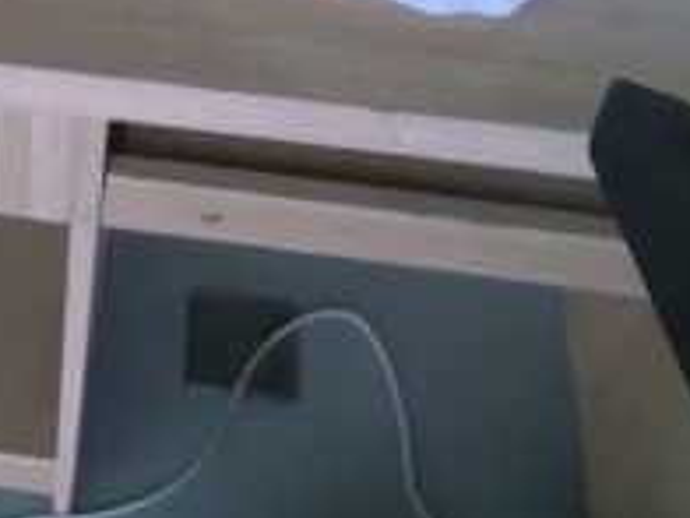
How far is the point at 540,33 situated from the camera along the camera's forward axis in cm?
54.1

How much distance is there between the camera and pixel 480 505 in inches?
46.53

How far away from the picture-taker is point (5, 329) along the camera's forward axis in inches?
40.36

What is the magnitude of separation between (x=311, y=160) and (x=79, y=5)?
0.153 metres

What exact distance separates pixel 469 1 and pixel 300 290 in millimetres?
766

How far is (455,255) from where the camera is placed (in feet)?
2.081

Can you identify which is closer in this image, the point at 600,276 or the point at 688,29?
the point at 688,29

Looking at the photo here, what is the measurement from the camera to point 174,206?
1.928ft

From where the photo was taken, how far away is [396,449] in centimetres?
118.8

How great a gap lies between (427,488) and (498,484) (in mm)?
68

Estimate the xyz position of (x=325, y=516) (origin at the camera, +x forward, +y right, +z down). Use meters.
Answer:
(1.137, -0.023, 0.238)

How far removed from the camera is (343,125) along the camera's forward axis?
1.649ft

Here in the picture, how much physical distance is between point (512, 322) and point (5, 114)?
0.853 m

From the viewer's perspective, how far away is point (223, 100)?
1.595ft

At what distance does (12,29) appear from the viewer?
1.549 feet

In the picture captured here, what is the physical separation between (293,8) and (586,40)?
127mm

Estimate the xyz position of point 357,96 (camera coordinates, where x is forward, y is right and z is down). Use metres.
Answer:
(0.498, 0.004, -0.066)

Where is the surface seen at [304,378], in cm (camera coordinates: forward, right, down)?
(120.2, -4.4, 11.9)

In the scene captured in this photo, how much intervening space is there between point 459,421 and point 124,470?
1.087 ft
